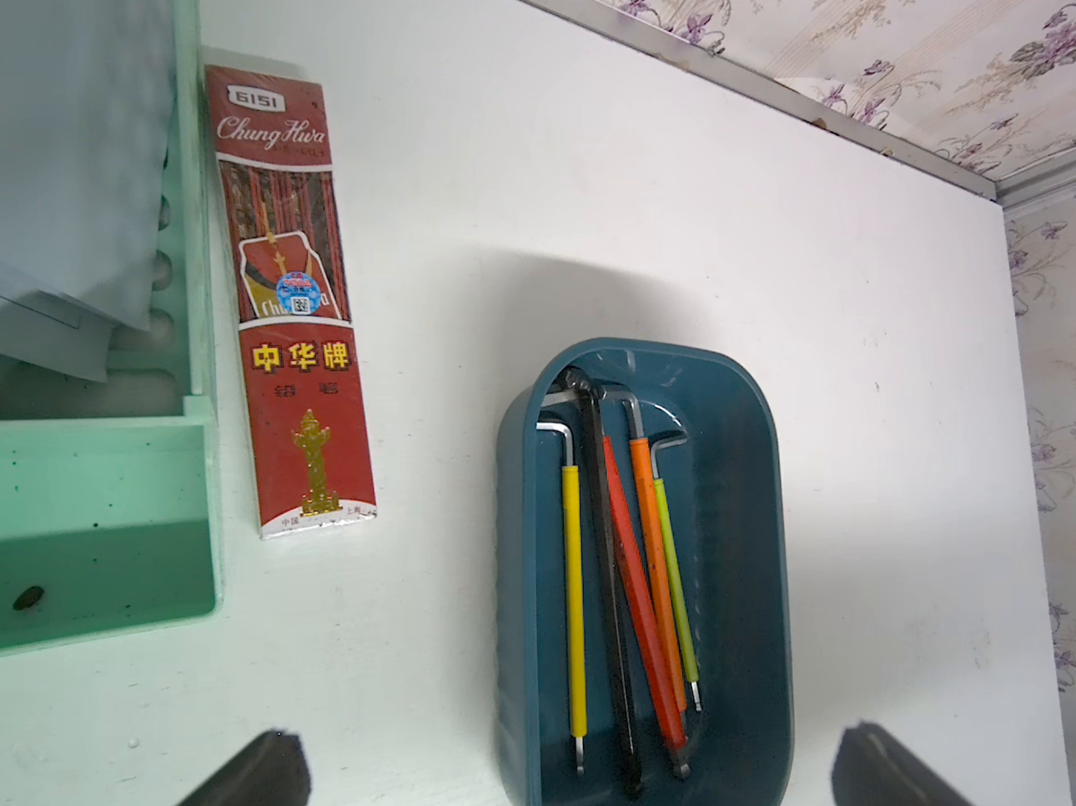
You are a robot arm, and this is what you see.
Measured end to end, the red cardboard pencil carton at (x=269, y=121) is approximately 0.192 m.
